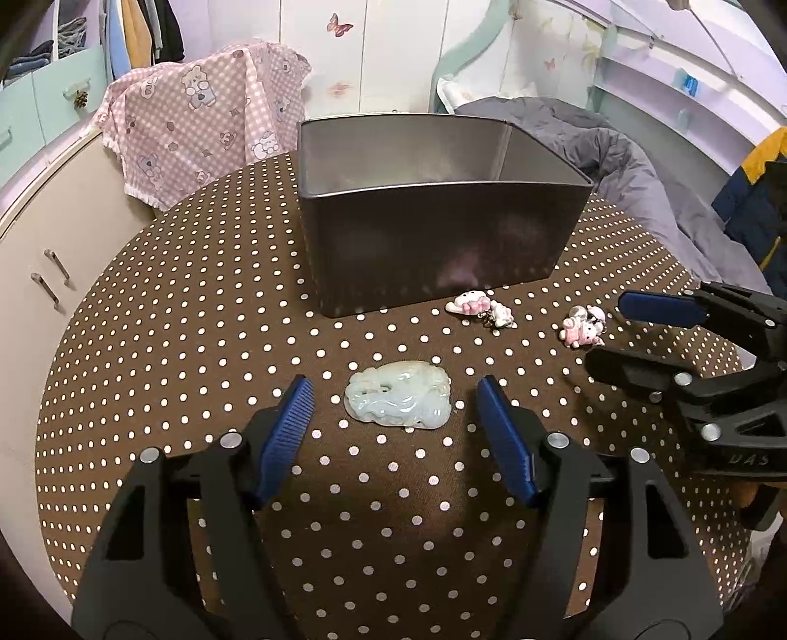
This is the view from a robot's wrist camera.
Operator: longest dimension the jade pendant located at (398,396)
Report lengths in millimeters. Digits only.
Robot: 43
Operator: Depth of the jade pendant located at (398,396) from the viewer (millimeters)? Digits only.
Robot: 117
